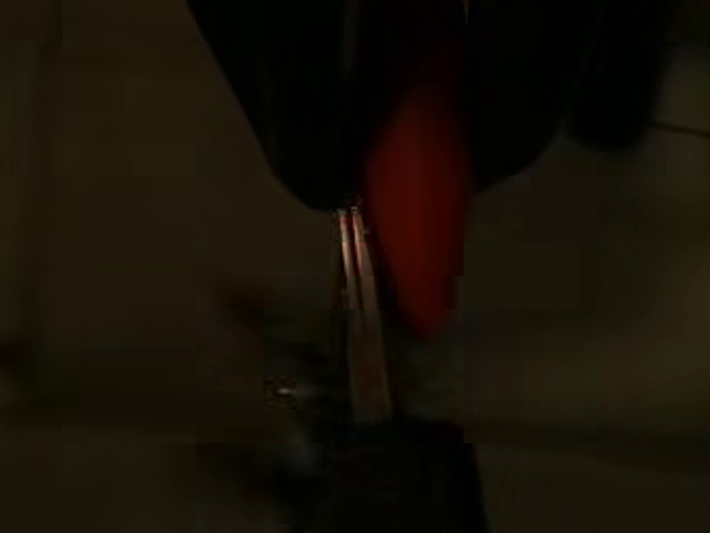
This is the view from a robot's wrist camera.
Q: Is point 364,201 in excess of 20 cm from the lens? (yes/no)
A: no
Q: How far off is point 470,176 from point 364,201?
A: ~1.1 cm
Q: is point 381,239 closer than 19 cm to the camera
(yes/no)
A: yes
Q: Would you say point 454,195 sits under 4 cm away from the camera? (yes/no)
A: no
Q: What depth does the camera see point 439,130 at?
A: Estimated at 8.1 cm.
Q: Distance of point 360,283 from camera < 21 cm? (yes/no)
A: yes
